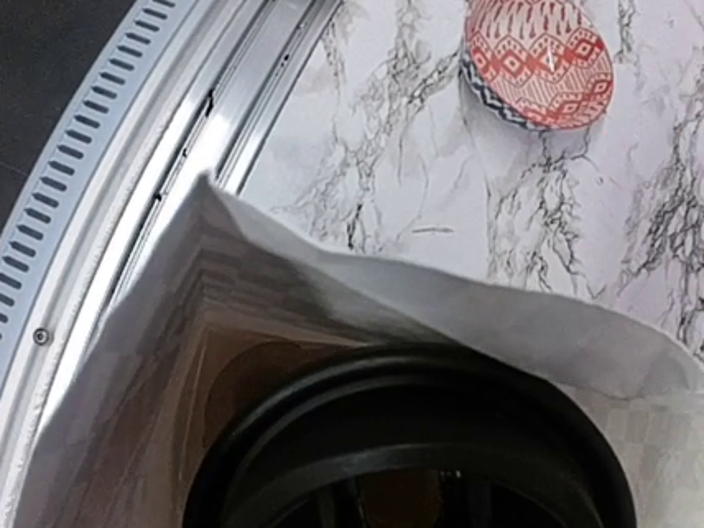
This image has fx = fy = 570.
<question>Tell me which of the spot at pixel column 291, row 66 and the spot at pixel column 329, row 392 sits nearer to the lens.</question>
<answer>The spot at pixel column 329, row 392</answer>
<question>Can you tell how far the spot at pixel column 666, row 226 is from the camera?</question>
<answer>42.1 cm</answer>
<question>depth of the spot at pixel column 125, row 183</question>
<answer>32.5 cm</answer>
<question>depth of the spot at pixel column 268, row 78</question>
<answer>35.7 cm</answer>
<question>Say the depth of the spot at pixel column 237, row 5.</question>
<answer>36.2 cm</answer>
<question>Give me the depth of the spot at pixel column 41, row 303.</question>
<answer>30.1 cm</answer>
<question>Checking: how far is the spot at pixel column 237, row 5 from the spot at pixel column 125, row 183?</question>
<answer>14.5 cm</answer>
